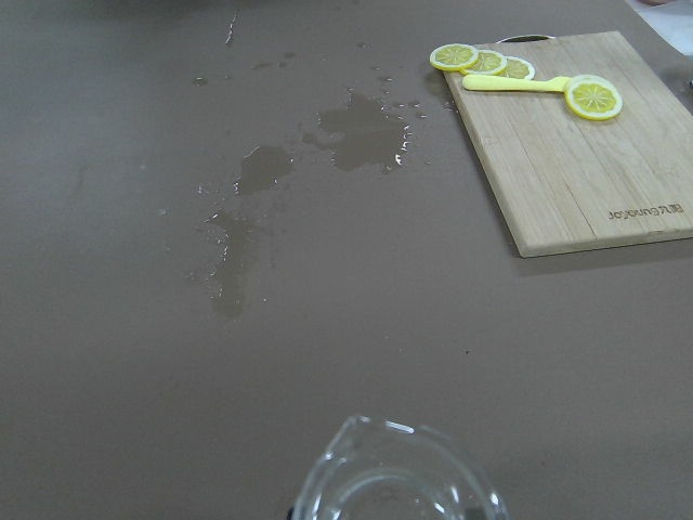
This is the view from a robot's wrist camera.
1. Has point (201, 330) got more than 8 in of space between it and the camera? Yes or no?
Yes.
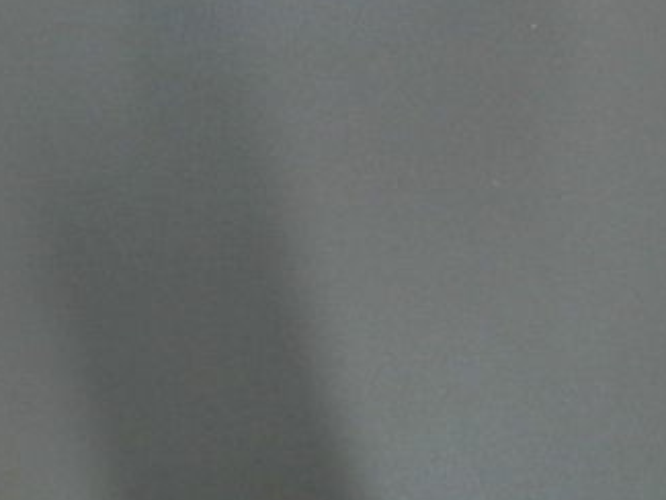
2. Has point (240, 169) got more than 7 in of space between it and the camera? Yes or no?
Yes.
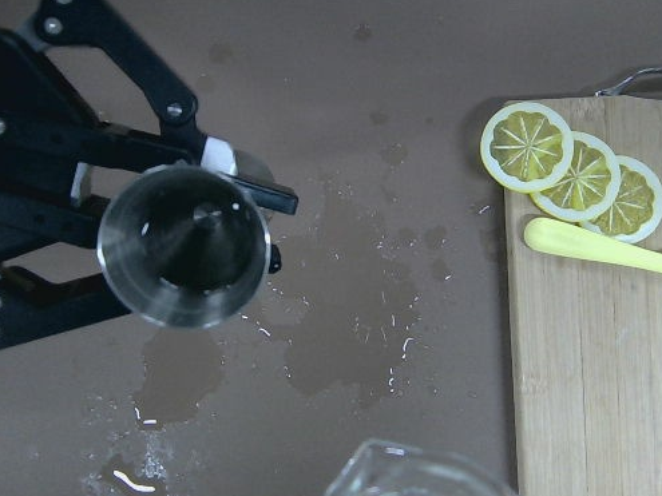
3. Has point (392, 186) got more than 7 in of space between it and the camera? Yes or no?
Yes.
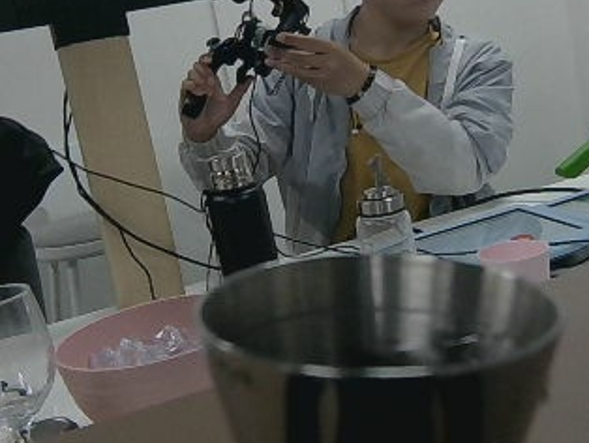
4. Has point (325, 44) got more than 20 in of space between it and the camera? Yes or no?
Yes.
